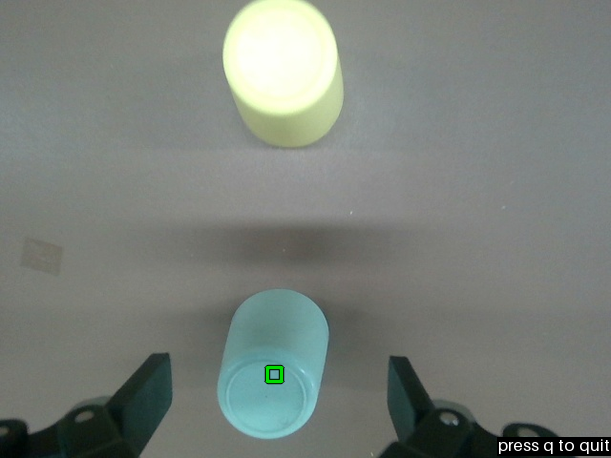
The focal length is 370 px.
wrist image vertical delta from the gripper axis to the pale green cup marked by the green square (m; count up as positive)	-0.02
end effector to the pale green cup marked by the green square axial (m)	0.03
